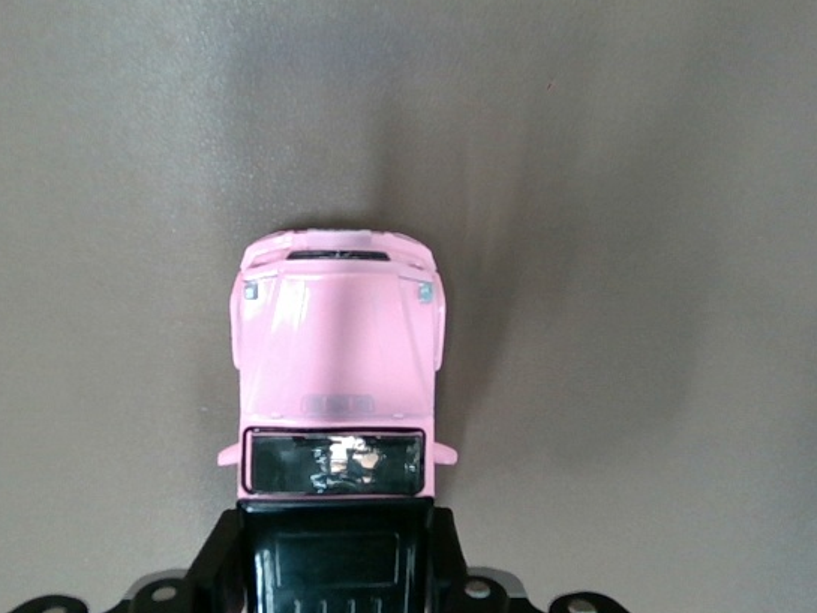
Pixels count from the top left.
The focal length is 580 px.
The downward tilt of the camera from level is 70°.
